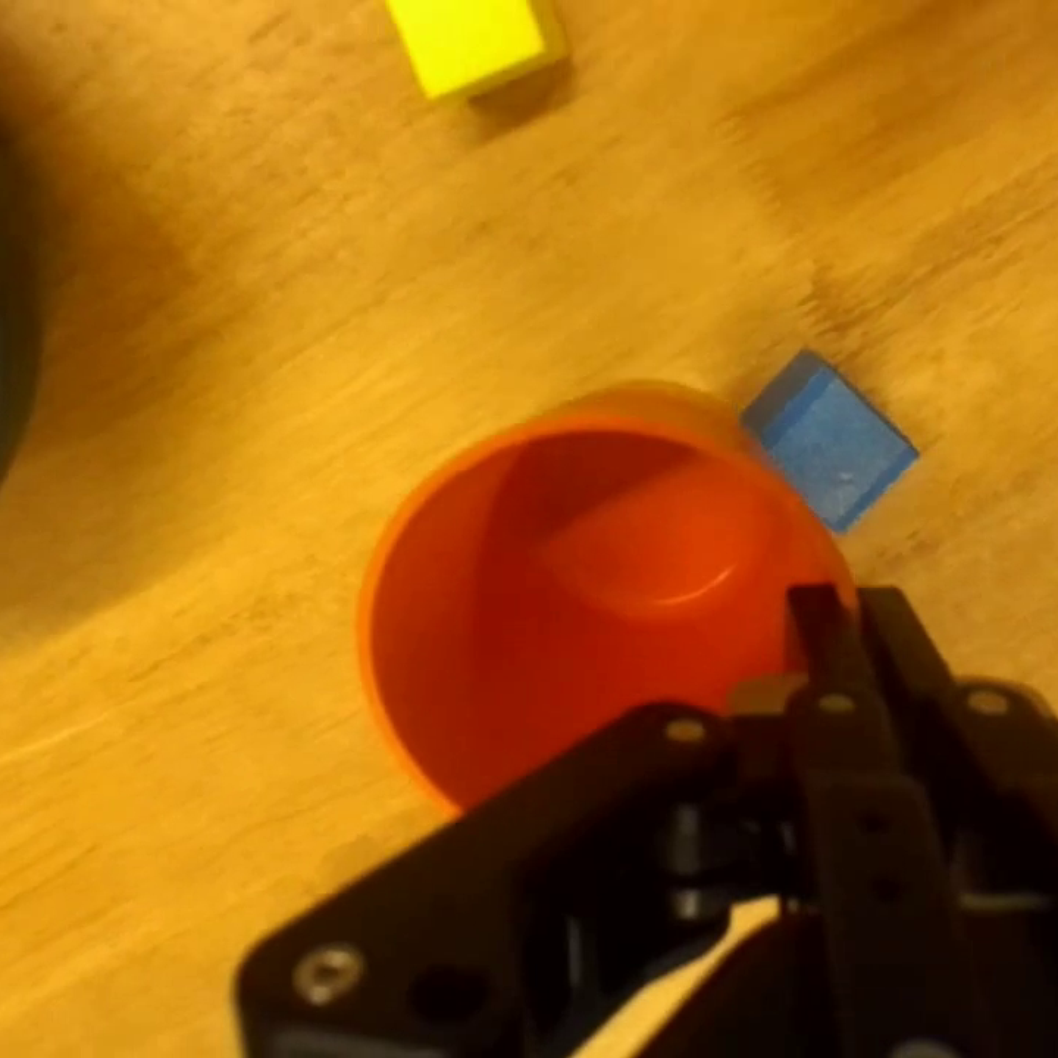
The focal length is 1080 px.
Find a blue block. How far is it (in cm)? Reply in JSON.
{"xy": [833, 444], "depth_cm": 26.0}
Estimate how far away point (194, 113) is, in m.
0.26
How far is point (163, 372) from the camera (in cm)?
27.7
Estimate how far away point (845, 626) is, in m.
0.15
